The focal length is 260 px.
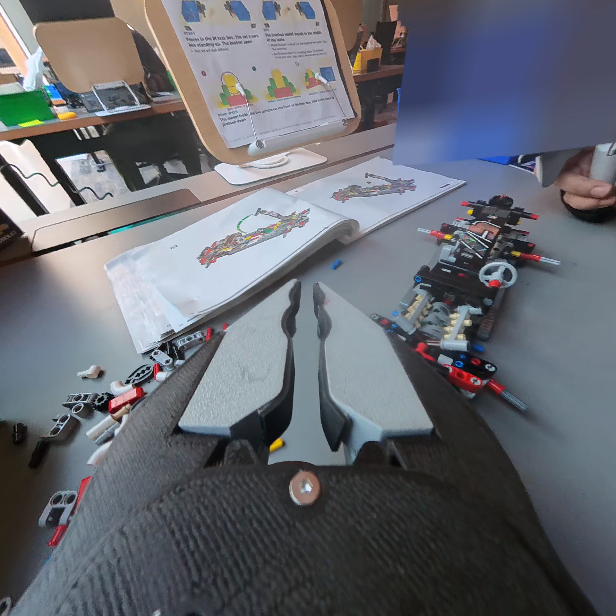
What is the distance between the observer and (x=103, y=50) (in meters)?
1.091

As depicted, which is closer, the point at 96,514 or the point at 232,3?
the point at 96,514

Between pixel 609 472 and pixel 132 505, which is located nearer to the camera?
pixel 132 505

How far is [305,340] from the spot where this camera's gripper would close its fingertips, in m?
0.084

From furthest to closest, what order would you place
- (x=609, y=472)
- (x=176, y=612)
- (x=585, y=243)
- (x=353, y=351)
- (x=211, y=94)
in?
(x=211, y=94)
(x=585, y=243)
(x=609, y=472)
(x=353, y=351)
(x=176, y=612)

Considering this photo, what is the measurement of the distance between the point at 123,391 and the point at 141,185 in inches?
76.61

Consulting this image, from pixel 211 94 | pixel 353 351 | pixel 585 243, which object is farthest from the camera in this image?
pixel 211 94

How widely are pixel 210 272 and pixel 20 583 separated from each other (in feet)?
0.782

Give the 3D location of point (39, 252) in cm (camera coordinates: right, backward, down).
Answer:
(-39.5, -38.0, -8.2)

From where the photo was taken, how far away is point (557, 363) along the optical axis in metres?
0.191

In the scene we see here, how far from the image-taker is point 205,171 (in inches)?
88.52

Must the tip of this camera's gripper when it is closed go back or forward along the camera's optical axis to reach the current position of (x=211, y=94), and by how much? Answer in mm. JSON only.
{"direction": "forward", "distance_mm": 236}

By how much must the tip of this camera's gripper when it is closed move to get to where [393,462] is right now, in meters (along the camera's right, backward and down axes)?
(0.020, 0.092, 0.051)

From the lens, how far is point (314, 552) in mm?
42

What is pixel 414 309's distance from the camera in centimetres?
19.4

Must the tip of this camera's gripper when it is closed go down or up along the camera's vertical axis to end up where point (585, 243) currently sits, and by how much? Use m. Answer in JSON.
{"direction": "up", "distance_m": 0.058}

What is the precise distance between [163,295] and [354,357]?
24.9cm

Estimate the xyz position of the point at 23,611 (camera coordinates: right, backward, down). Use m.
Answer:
(-0.043, -0.040, 0.046)

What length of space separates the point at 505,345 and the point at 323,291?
0.579 ft

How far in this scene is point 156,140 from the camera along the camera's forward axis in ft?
4.689

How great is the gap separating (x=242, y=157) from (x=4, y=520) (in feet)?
1.521

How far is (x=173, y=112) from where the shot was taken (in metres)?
1.392

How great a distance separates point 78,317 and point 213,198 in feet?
0.991

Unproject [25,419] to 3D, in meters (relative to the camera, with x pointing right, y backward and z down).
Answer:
(-0.209, -0.192, 0.082)

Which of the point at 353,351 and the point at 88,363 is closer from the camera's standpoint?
the point at 353,351

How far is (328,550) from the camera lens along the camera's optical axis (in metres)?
0.042

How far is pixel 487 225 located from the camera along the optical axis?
23.2 centimetres
